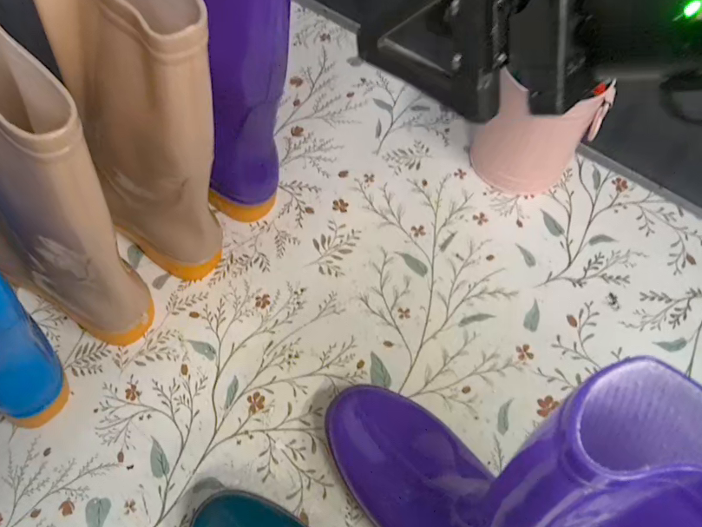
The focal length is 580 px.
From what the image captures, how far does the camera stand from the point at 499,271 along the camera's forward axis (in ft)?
1.887

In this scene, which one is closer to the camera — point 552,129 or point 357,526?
point 357,526

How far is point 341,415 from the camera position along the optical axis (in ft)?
1.476

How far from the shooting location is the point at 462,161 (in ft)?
2.100

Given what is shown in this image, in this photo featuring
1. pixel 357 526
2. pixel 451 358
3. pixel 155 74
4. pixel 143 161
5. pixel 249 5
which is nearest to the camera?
pixel 155 74

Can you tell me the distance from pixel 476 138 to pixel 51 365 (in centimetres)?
45.2

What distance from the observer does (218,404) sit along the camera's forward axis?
47.7 centimetres

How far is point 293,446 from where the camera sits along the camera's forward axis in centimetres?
46.8

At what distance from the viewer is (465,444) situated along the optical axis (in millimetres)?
488

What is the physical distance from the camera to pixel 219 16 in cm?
38.0

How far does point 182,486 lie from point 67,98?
29.4cm

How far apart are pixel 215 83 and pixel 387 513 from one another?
316 mm

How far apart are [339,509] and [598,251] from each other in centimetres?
33.4

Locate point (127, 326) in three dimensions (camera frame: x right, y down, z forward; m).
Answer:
(-0.191, 0.051, 0.471)

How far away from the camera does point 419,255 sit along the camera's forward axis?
1.887 ft

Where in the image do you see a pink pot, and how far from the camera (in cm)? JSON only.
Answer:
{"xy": [526, 150], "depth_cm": 58.0}

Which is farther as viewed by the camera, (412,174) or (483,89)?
(412,174)

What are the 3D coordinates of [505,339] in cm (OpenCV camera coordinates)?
(12.7, 6.2, 53.9)
